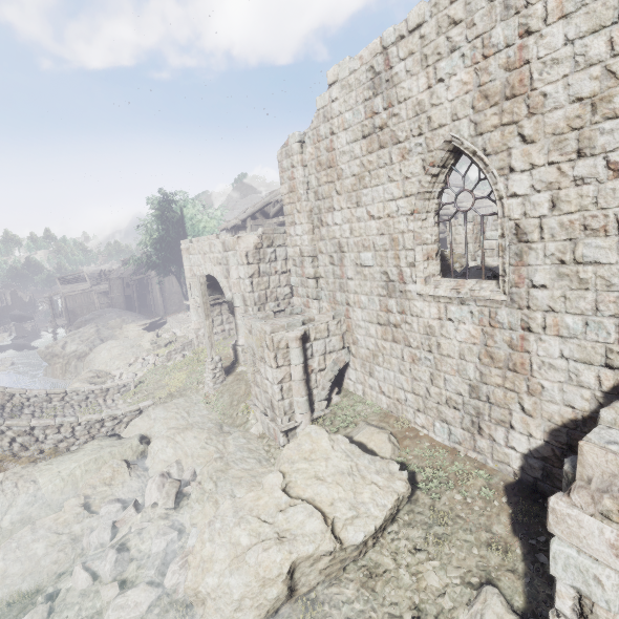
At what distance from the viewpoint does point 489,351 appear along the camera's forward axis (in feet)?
23.3

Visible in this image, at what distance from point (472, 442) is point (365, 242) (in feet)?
18.2

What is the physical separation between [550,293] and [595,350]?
1.13 m

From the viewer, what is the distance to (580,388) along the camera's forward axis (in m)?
5.91

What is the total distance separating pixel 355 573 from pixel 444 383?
431cm

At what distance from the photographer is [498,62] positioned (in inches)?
233

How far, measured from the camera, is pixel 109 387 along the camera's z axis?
641 inches

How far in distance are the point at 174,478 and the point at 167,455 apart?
1570 millimetres

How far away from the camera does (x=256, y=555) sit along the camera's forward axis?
5.70 metres

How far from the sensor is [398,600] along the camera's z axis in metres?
5.79

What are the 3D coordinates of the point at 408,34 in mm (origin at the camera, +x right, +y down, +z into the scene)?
(2125, -5931, 7184)

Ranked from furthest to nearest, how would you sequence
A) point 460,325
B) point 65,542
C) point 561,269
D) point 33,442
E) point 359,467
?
point 33,442 > point 65,542 > point 460,325 > point 359,467 > point 561,269

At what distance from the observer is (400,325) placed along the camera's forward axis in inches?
354

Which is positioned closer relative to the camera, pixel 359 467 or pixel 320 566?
pixel 320 566

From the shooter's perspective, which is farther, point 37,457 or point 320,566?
point 37,457

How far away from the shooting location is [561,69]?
5.25m

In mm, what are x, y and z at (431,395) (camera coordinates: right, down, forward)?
(3019, 2107, 8449)

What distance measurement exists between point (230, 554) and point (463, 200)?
3996 cm

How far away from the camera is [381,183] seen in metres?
8.56

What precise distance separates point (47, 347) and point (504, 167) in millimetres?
30830

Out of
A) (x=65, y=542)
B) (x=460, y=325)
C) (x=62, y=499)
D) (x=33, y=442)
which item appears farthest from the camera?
(x=33, y=442)

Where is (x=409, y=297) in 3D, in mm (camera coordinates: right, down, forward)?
(2527, -317, 8573)

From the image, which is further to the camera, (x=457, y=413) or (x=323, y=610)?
(x=457, y=413)
